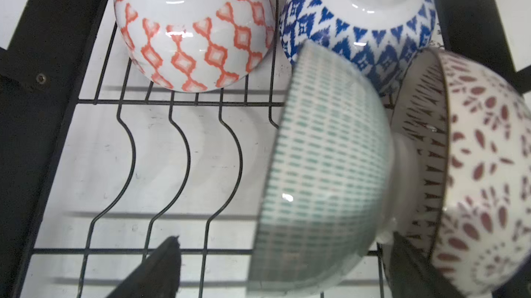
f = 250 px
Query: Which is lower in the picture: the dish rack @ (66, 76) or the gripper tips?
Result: The gripper tips.
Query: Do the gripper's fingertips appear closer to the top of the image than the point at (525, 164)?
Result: No.
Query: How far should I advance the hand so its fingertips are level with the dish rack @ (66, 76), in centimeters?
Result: 9.7 centimeters.
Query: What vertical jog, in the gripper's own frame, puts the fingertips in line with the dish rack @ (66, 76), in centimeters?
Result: Up by 3.2 centimeters.
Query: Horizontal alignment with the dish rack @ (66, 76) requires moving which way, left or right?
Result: Left.
